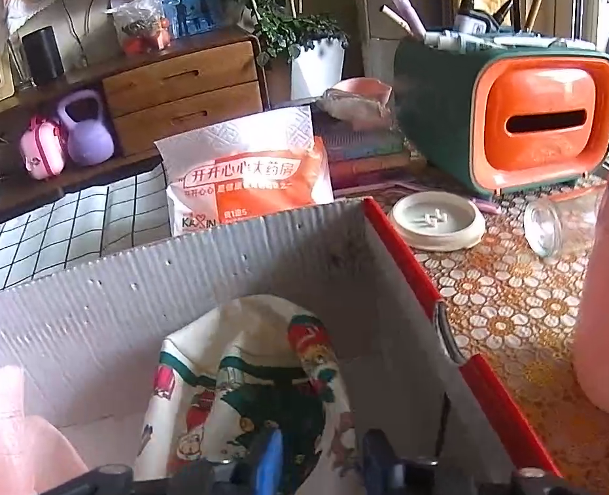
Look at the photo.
The camera is separated from the surface at (360,264) by 26 cm.
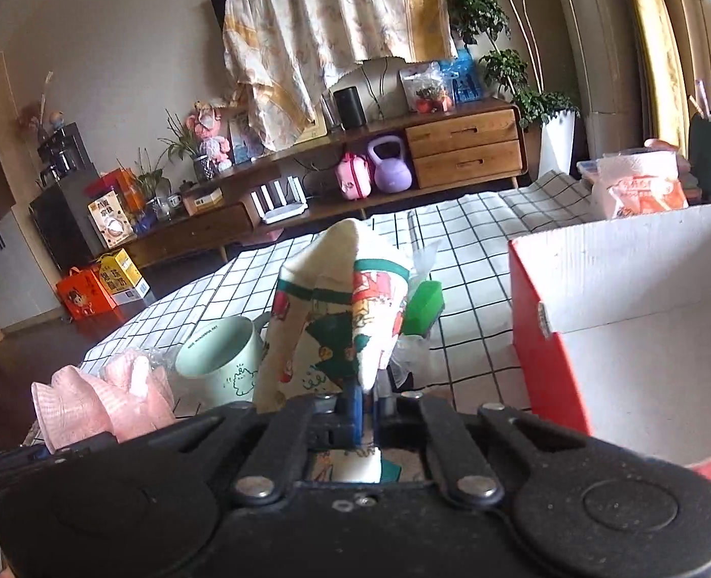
The camera is separated from the surface at (442,242) by 53 cm.
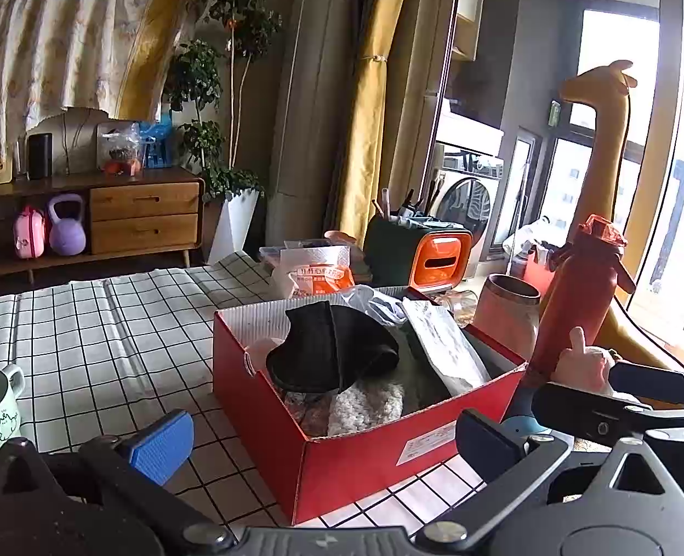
The camera is separated from the surface at (506,220) by 283 cm.
